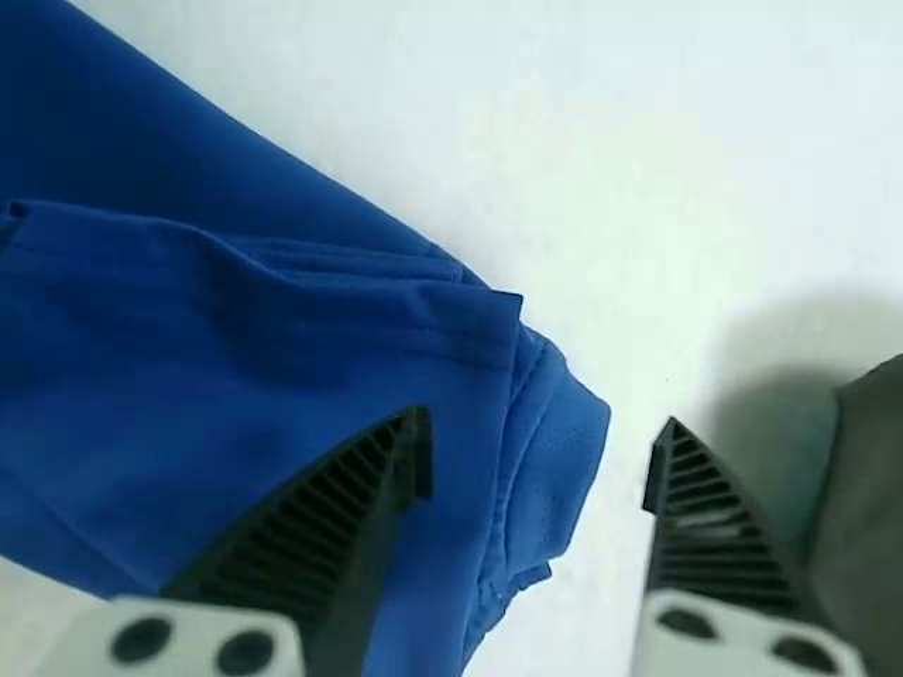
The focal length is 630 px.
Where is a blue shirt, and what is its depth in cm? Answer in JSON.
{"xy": [282, 353], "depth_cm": 14.1}
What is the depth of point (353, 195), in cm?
16.2
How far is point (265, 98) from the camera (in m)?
0.162
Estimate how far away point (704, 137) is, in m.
0.189
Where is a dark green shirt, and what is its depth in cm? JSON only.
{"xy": [868, 466], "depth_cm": 15.6}
